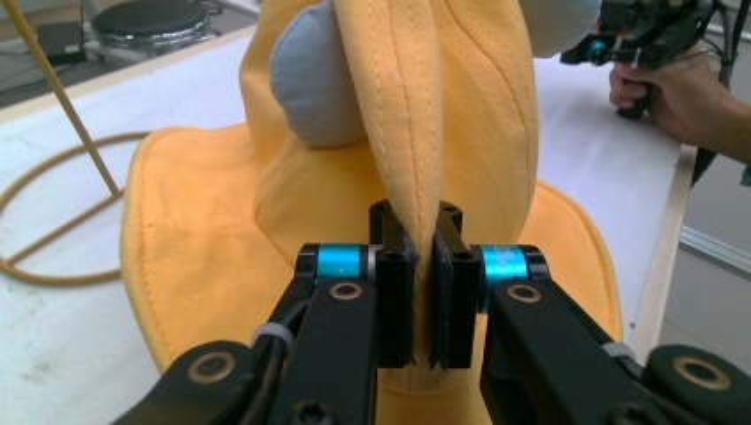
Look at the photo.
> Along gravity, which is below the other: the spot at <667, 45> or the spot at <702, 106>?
The spot at <702, 106>
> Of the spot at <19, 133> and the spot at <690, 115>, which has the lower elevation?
The spot at <19, 133>
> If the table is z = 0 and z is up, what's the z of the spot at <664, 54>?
Approximately 8.6 centimeters
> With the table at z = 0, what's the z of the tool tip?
Approximately 11.8 centimeters
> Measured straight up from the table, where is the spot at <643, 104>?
Approximately 1.9 centimeters
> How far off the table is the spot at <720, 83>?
Approximately 5.6 centimeters
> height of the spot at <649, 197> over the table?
Approximately 0.0 centimeters
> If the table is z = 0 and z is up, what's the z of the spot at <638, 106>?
Approximately 1.5 centimeters
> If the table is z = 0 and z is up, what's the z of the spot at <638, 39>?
Approximately 9.2 centimeters
